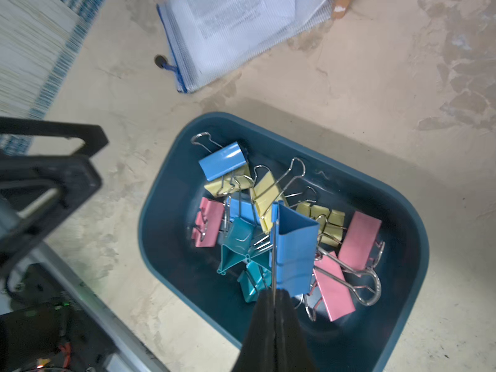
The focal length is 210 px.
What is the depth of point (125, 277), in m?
0.29
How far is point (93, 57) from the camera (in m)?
0.37
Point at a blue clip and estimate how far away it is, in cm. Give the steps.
Pixel: (255, 276)
Endpoints: (244, 296), (263, 268)
Size in the image = √((263 − 244)² + (296 − 268)²) = 34 px
Actual size ≈ 3.6 cm
Distance from the camera = focal length × actual size / size in the image = 210 × 3.6 / 34 = 22.2 cm
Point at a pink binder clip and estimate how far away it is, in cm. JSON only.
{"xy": [336, 295], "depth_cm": 19.5}
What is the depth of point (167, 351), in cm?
25.7
